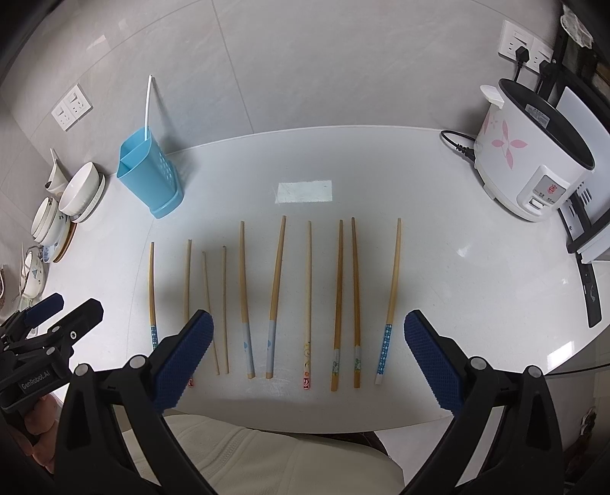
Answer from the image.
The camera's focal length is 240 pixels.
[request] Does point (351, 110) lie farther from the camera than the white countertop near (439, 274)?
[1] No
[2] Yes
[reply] [2]
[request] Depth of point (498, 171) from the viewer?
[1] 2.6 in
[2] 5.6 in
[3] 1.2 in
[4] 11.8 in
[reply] [4]
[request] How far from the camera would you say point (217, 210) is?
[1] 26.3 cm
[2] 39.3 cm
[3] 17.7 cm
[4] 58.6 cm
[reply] [2]
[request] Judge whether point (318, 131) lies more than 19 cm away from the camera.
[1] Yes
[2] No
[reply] [1]
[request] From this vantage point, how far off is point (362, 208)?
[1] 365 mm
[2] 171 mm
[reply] [1]
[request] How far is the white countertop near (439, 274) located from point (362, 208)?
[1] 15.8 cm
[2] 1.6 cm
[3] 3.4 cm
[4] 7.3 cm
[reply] [1]
